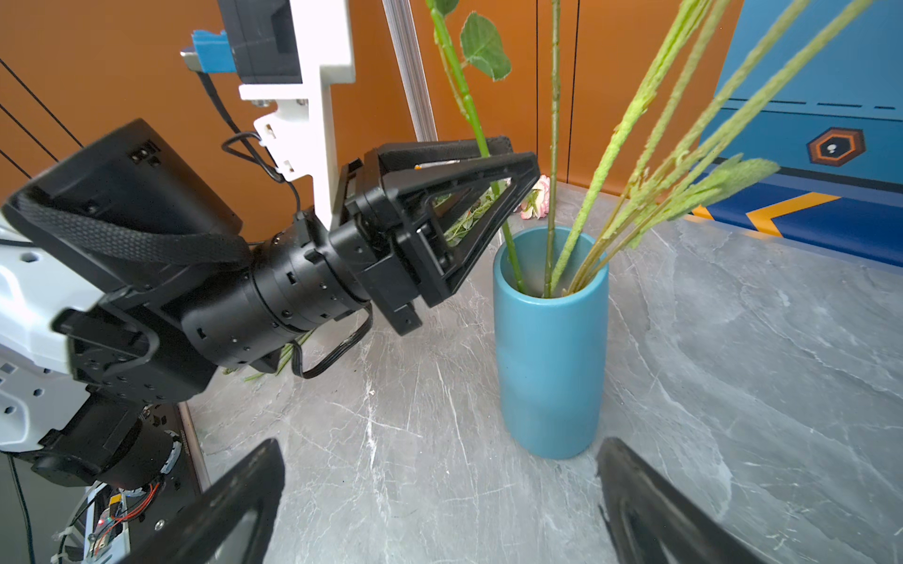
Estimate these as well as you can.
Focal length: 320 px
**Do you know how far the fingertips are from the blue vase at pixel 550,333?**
12.5 centimeters

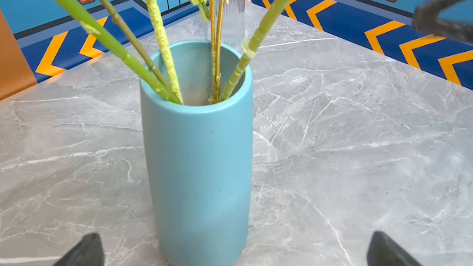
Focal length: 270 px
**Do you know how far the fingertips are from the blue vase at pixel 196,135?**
7.2 centimeters

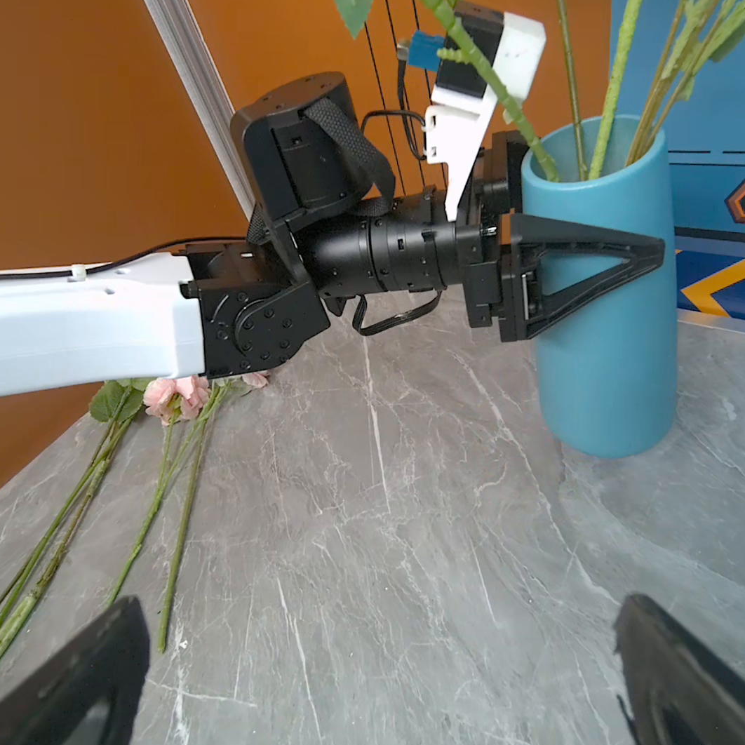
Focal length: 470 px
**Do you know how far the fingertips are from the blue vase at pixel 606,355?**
25.5 centimeters

